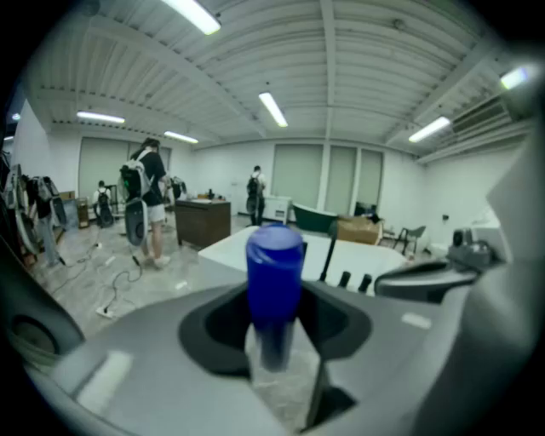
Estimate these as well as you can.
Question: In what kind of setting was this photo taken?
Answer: A large indoor workspace

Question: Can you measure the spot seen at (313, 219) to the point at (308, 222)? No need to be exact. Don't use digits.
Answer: Seventeen centimetres.

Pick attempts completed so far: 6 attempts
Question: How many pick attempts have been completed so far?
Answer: A total of 6 attempts have been completed so far.

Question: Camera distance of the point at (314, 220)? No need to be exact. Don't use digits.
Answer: Three hundred twenty-two centimetres.

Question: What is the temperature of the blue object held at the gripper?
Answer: The temperature of the blue object cannot be determined from the photo.

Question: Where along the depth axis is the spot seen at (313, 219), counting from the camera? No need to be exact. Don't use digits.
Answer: Three hundred twenty-one centimetres.

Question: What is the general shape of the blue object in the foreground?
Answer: Roughly cylindrical

